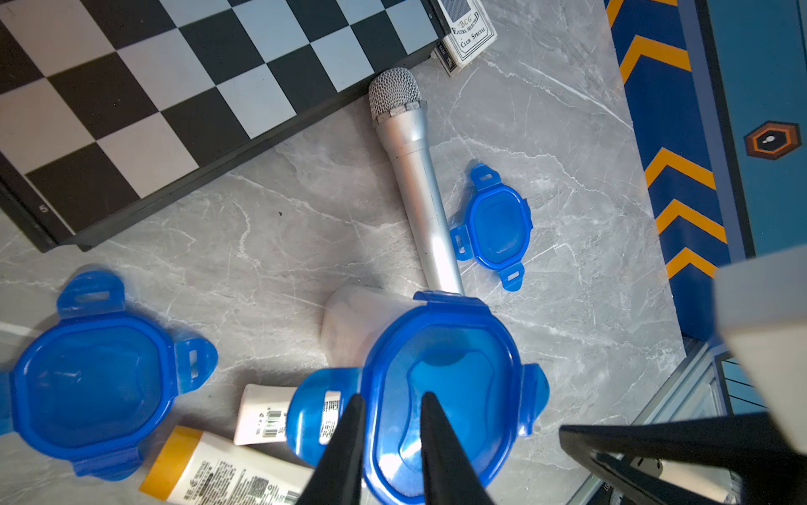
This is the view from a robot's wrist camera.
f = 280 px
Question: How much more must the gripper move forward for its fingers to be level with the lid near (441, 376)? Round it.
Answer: About 1 in.

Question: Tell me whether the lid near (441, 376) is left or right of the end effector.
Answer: Right.

